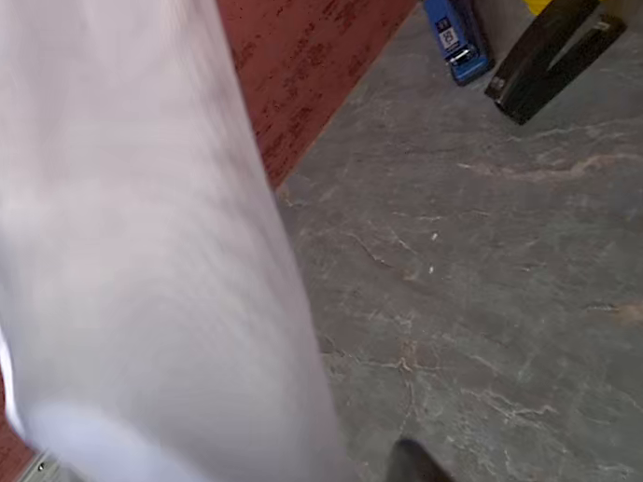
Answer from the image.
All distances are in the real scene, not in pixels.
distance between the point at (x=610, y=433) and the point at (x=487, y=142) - 24 cm
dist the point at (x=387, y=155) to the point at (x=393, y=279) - 14 cm
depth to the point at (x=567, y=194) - 50 cm
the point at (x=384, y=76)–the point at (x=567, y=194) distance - 28 cm
